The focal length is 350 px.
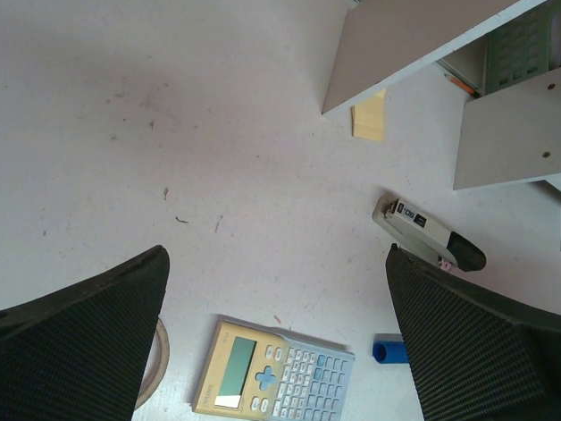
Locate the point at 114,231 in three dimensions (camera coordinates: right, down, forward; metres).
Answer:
(-0.138, 0.017, 0.291)

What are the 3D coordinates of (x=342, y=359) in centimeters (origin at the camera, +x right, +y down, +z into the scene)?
(6.6, 15.8, 37.1)

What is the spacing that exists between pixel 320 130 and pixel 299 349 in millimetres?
240

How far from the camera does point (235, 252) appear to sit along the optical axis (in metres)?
0.341

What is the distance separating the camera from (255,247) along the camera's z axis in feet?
1.153

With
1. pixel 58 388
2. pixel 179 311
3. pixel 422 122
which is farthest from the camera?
pixel 422 122

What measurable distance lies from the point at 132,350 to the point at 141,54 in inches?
11.27

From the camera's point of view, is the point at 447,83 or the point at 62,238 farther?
the point at 447,83

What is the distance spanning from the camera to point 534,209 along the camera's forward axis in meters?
0.620

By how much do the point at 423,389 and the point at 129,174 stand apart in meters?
0.273

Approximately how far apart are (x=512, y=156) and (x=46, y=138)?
0.519m

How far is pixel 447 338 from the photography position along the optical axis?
96mm

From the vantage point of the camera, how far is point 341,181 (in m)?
0.414

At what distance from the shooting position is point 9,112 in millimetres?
264

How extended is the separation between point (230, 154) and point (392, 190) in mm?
222

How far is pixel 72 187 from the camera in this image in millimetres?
279

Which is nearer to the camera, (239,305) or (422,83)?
(239,305)

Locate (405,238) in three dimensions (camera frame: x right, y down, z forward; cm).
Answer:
(15.6, 3.5, 43.9)

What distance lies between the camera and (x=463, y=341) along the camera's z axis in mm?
88

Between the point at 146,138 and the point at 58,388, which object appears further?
the point at 146,138

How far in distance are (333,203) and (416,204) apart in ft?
0.461

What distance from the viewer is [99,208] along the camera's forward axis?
0.287m

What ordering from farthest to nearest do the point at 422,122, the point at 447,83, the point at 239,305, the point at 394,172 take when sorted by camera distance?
the point at 447,83
the point at 422,122
the point at 394,172
the point at 239,305
